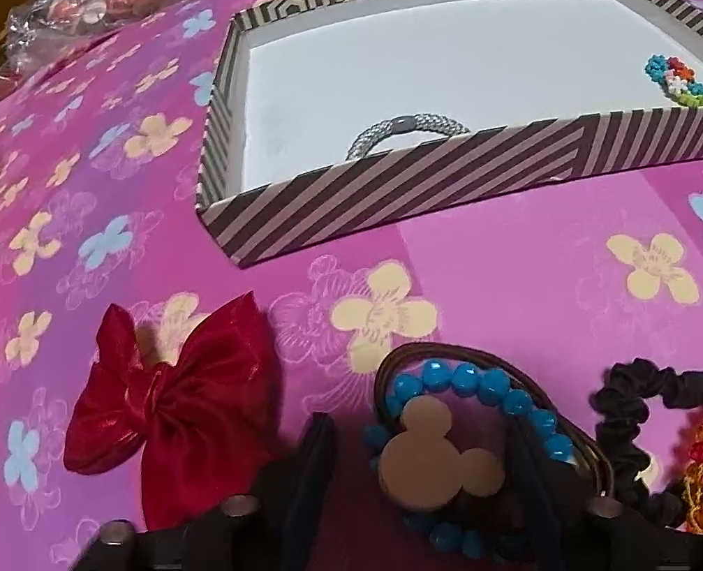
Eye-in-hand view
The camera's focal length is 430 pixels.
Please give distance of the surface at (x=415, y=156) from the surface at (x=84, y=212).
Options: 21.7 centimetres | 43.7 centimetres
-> 21.7 centimetres
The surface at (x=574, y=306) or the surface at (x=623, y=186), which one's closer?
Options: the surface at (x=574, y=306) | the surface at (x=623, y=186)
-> the surface at (x=574, y=306)
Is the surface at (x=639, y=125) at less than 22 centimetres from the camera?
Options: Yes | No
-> Yes
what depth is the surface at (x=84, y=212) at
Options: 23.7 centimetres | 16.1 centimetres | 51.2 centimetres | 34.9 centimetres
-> 23.7 centimetres
